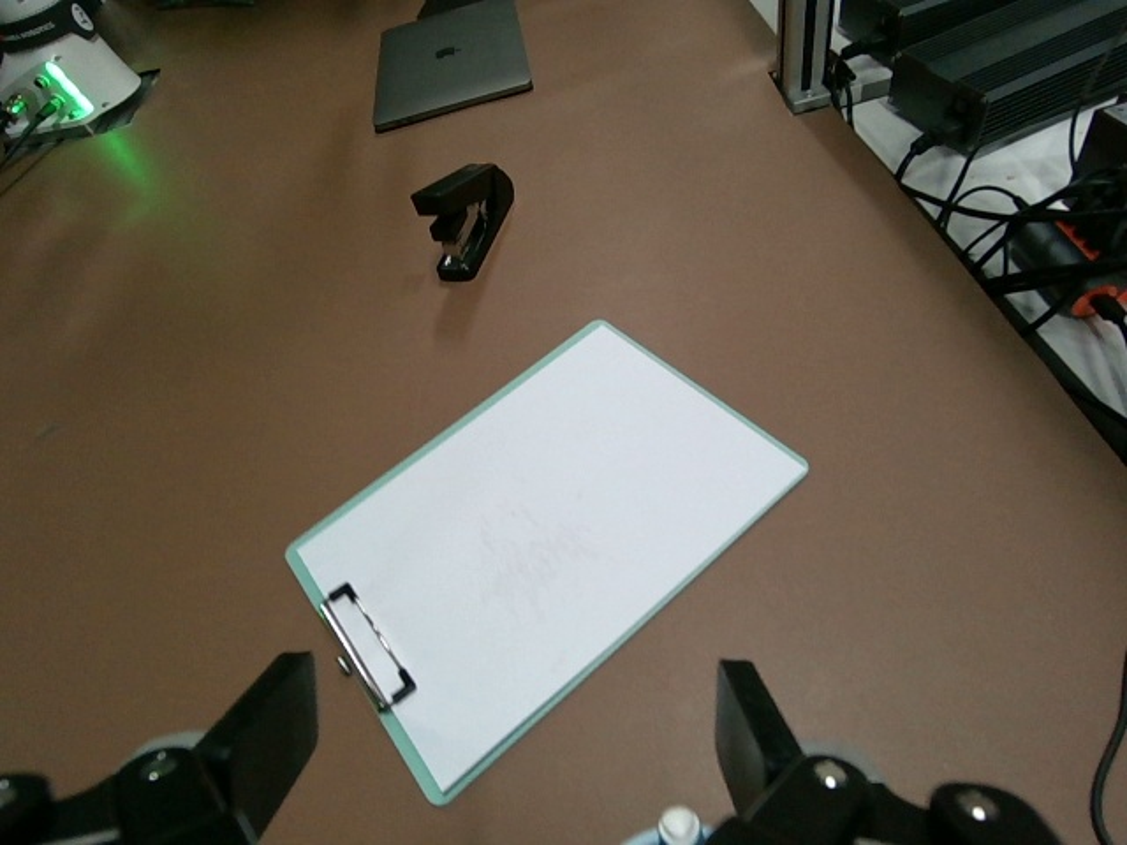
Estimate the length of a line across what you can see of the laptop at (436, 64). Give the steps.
Physical size ≈ 20.8 cm
Endpoints: (378, 81), (522, 40)
Apparent size = √((522 - 378)² + (81 - 40)²) = 150 px
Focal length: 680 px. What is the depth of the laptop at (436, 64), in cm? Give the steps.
Depth = focal length × physical size / apparent size = 680 × 20.8 / 150 = 94.3 cm
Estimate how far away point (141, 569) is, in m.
0.515
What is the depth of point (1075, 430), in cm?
43.0
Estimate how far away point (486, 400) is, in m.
0.549
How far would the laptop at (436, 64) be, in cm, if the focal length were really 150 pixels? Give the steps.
Depth = focal length × physical size / apparent size = 150 × 20.8 / 150 = 20.8 cm
